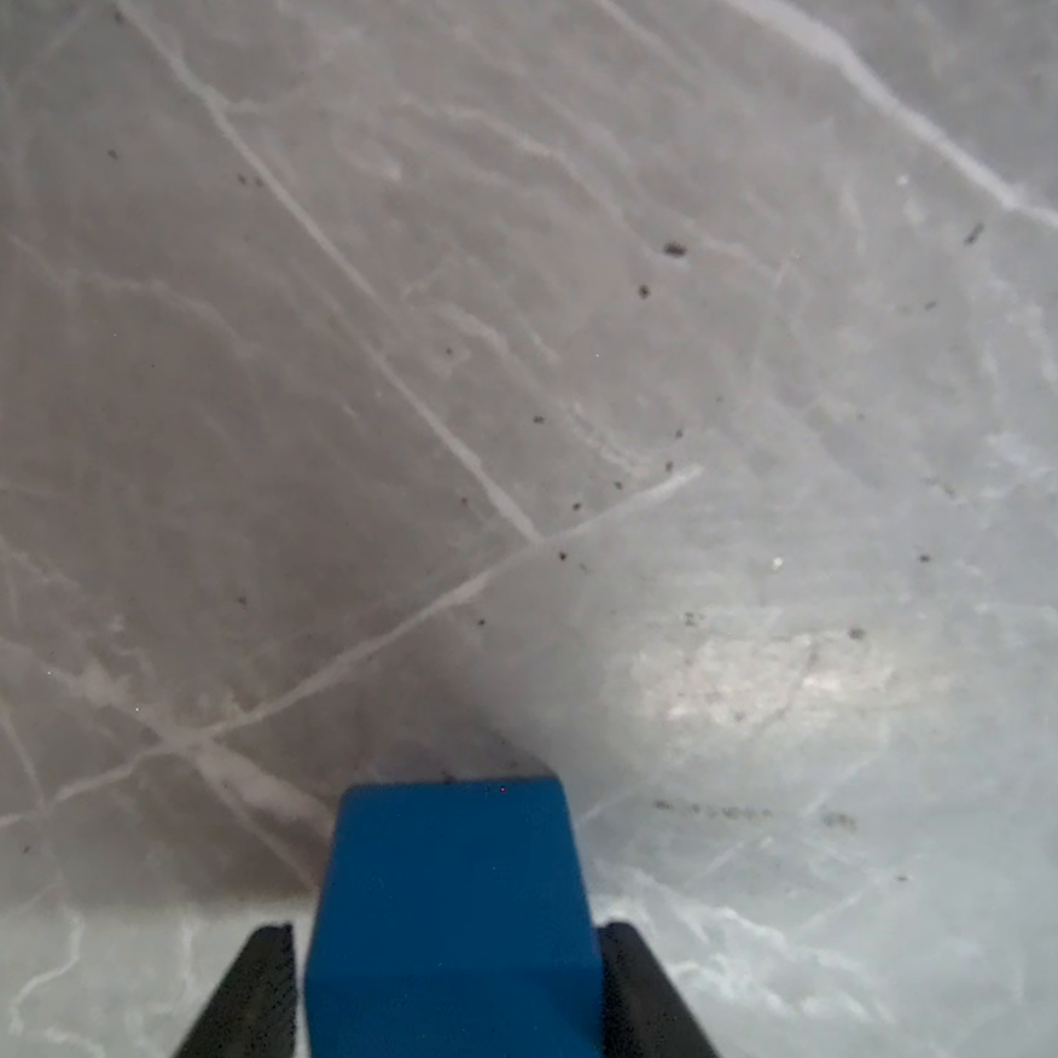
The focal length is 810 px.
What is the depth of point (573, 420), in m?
0.096
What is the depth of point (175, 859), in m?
0.111
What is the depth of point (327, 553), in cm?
10.0
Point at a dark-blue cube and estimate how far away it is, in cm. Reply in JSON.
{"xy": [453, 972], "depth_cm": 7.9}
